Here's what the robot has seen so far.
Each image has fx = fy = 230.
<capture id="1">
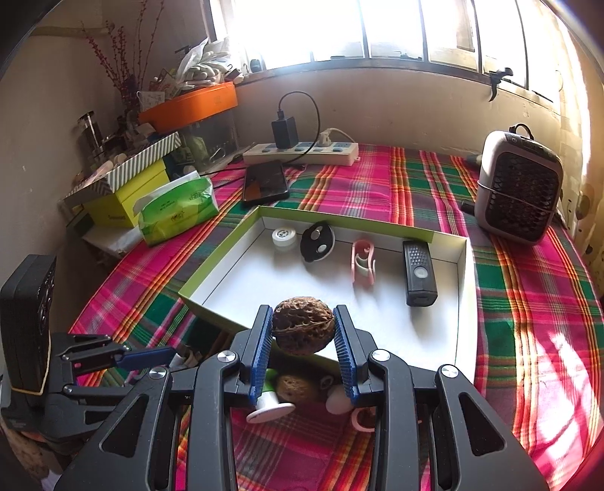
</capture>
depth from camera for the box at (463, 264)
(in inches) 7.3 in
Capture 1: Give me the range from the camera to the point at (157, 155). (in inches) 15.4 in
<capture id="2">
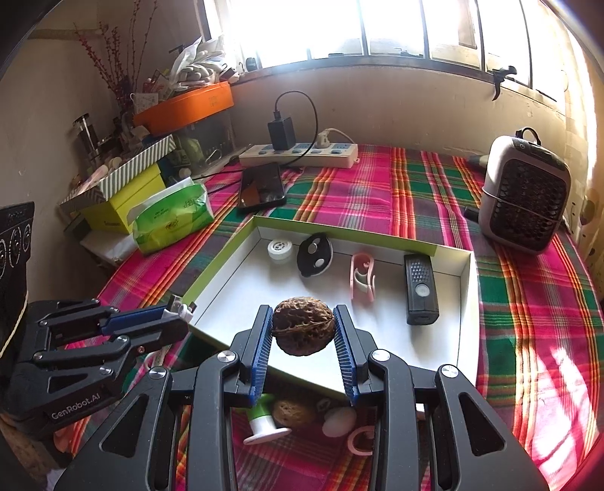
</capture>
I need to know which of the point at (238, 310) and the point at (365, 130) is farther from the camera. the point at (365, 130)
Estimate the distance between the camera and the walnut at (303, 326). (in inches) 3.9 in
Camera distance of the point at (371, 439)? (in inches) 4.3 in
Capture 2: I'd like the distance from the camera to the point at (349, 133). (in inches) 20.0 in
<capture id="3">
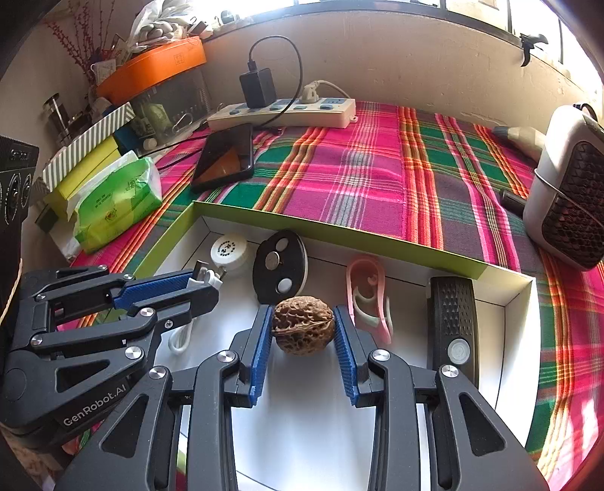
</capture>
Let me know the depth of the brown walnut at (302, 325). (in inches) 4.0 in
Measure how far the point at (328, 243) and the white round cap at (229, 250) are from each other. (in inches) 2.5 in
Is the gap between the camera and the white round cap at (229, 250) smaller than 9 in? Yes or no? yes
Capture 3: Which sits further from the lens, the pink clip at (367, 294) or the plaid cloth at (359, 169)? the plaid cloth
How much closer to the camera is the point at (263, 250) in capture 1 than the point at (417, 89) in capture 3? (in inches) 1.7 in
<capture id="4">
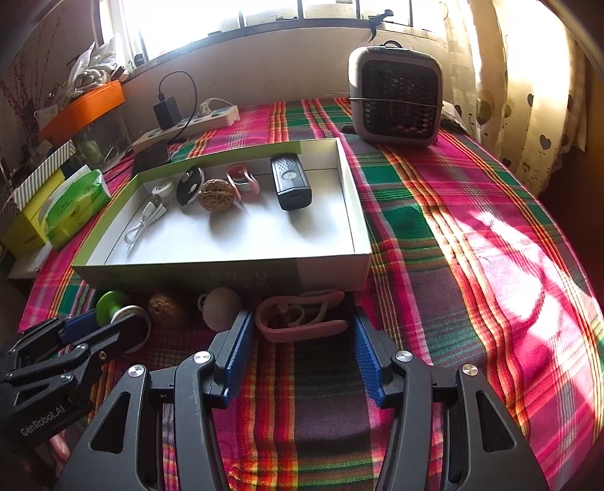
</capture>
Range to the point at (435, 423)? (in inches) 3.2 in
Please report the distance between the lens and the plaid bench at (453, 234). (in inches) 6.3 in
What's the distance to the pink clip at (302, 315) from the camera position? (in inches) 4.9 in
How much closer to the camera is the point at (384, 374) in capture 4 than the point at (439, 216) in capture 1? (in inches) 7.9 in
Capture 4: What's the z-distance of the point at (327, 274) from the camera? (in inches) 4.8 in
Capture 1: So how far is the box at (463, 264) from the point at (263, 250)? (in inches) 8.6 in
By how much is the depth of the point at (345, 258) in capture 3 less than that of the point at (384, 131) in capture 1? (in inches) 13.7 in
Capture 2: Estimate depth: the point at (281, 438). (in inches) 5.1 in
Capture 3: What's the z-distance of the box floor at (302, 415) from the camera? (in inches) 3.9 in
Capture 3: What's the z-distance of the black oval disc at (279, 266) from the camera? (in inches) 5.2 in
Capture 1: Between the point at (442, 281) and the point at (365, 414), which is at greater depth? the point at (442, 281)
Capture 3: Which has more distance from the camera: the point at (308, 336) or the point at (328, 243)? the point at (328, 243)
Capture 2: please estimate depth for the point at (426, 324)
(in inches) 6.6 in
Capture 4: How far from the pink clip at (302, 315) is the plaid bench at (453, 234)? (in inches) 5.5 in
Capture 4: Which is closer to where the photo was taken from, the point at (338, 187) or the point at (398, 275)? the point at (398, 275)
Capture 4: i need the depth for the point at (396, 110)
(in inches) 8.8 in
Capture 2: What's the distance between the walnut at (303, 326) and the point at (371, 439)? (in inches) 3.9 in
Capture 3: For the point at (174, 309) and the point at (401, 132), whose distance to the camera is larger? the point at (401, 132)
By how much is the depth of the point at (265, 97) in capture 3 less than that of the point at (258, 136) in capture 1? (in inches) 12.1 in
